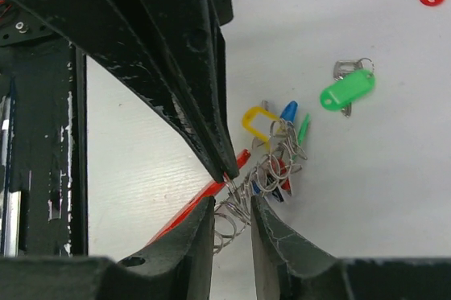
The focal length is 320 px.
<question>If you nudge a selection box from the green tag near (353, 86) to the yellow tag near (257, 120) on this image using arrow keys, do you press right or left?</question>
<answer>left</answer>
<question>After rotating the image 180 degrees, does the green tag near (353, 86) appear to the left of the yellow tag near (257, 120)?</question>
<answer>yes</answer>
